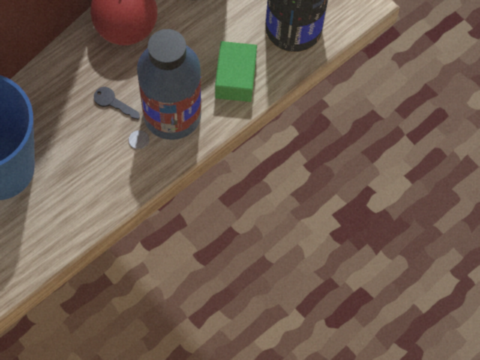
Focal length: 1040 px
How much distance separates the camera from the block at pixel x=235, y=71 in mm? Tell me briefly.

Approximately 914 mm.

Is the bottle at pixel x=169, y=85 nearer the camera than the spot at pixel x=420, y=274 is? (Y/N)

Y.

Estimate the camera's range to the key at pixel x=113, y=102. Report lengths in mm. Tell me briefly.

The key at pixel x=113, y=102 sits about 923 mm away.

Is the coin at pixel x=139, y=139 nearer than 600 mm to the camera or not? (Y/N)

N.

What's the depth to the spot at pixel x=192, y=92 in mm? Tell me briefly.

Maybe 851 mm.

